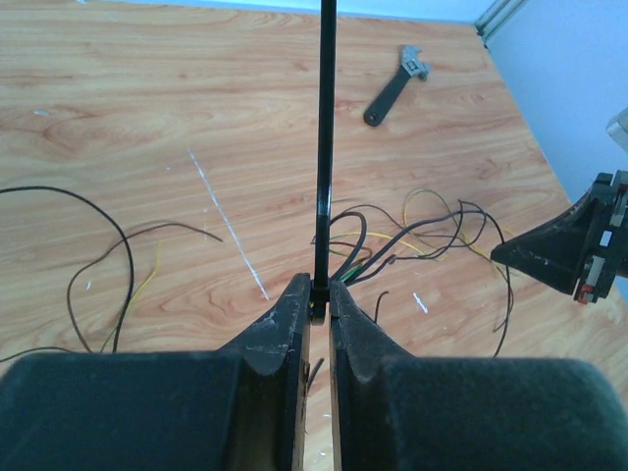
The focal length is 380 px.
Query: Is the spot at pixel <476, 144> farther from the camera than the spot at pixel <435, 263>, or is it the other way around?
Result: The spot at pixel <476, 144>.
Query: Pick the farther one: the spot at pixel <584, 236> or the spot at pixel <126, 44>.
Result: The spot at pixel <126, 44>.
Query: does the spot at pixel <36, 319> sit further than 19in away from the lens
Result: No.
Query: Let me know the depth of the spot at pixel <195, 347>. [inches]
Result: About 12.5in.
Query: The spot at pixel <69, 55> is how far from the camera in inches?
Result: About 14.2in.
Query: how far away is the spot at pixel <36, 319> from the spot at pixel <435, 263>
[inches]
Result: About 15.3in.
